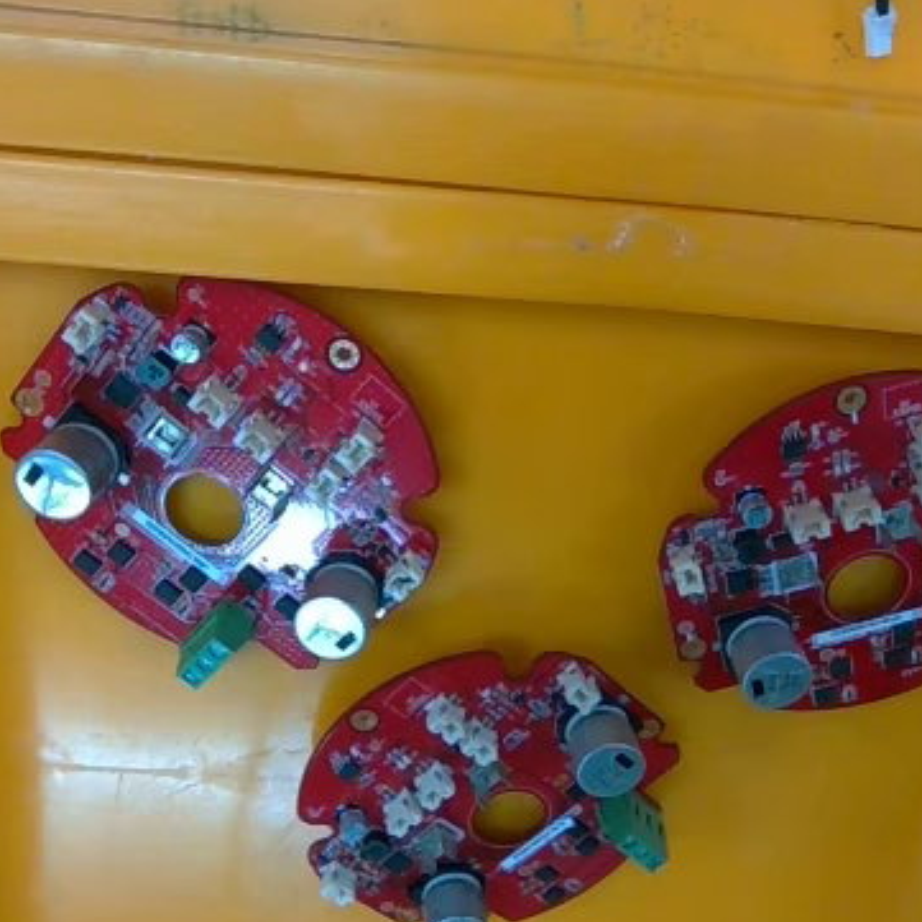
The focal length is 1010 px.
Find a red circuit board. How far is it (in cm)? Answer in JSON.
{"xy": [294, 389], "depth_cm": 20.6}
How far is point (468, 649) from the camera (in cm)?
24.4
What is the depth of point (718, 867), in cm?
27.4
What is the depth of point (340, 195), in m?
0.142
